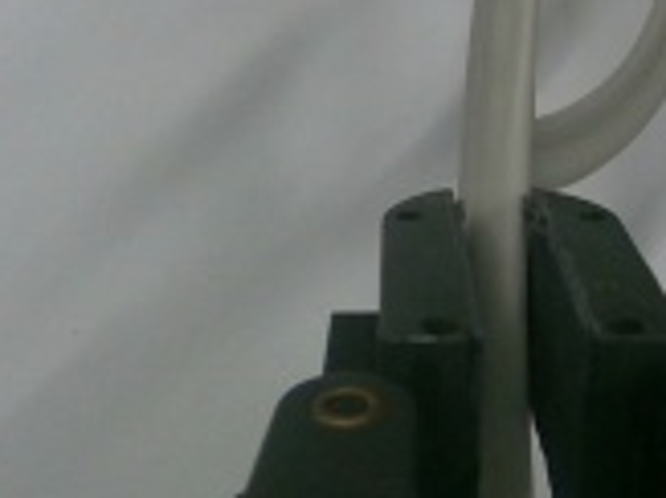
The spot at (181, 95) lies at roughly 7.2 inches from the camera.
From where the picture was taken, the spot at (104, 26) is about 7.5 inches away.
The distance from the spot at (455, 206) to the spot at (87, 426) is 3.5 inches.
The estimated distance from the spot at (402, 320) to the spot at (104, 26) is 5.3 inches.
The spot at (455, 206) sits 3.9 inches from the camera.
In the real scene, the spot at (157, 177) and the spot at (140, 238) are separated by 0.5 inches, point to point.
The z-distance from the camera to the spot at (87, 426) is 6.3 inches.
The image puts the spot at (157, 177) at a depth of 7.0 inches.
